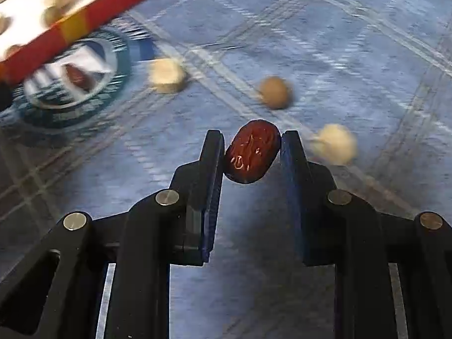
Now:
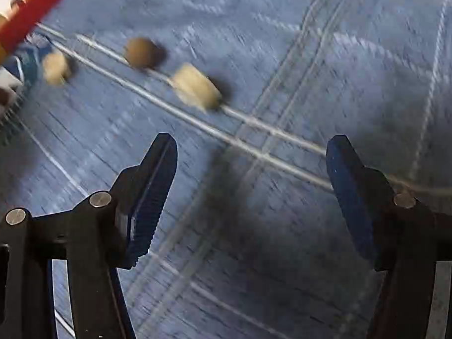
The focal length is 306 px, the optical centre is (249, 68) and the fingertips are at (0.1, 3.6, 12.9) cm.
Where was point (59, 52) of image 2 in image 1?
[169, 59]
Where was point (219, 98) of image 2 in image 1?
[354, 158]
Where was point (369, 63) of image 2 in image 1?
out of view
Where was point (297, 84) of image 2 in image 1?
[403, 157]
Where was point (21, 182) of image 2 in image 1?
[105, 188]
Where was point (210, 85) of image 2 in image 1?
[354, 148]
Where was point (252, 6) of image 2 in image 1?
[370, 73]
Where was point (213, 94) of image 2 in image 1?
[353, 155]
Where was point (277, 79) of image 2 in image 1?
[388, 149]
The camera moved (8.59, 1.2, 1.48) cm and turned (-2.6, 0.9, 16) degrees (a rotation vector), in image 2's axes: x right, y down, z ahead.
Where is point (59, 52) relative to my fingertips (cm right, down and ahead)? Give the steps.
In image 1: (169, 59)
Lens distortion: too large to triangulate
Depth ≈ 20.4 cm
Right of the camera ≈ -14.8 cm
Down from the camera ≈ -1.2 cm
From the fingertips = (right, down, depth) - fingertips = (-14.8, -1.2, 20.4) - (0.1, 3.6, 12.9) = (-14.9, -4.8, 7.5) cm
Between the fingers? no
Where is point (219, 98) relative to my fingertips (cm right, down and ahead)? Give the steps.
In image 1: (354, 158)
Lens distortion: significant, but it mostly cancels in the depth
With the camera's turn undone = (354, 158) rotated by (2.6, -0.9, -16) degrees = (366, 112)
Shift in x = 366 - 219 = 147 px
Pixels from centre = 366 - 249 = 117 px
Depth = (focal length × move right - pixels from centre × move ahead) / shift = (306 × 8.59 - 117 × 1.48) / 147 = (2628.54 - 173.16) / 147 = 2455.38 / 147 = 16.7 cm
Right of the camera = (x - centre x) × depth / focal length = (219 - 249) × 16.7 / 306 = -1.6 cm
Down from the camera = (y - centre y) × depth / focal length = (98 - 68) × 16.7 / 306 = 1.6 cm
From the fingertips = (right, down, depth) - fingertips = (-1.6, 1.6, 16.7) - (0.1, 3.6, 12.9) = (-1.7, -2.0, 3.8) cm
Between the fingers? no
